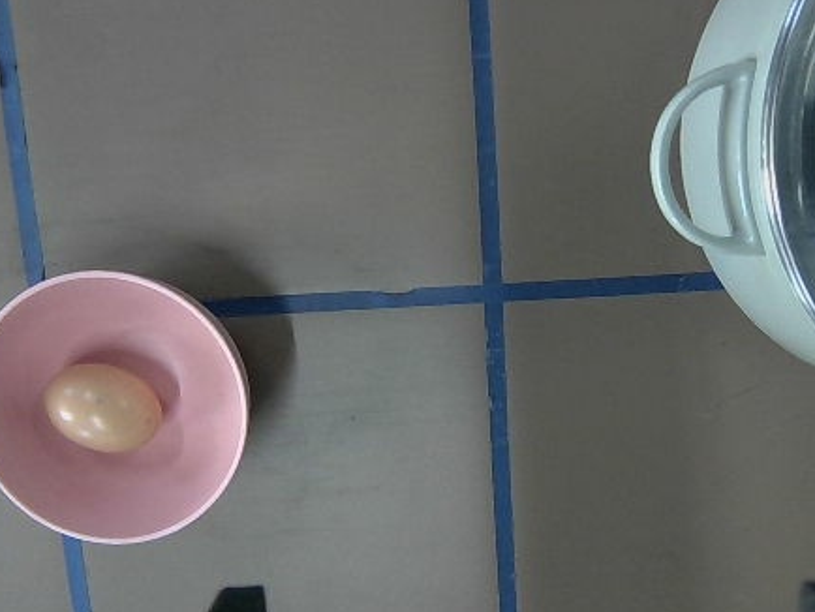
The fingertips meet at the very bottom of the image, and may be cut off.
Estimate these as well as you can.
the bowl near x=192, y=472 horizontal offset from tool tip (m): 0.151 left
tool tip to the bowl near x=192, y=472 along axis (m): 0.284
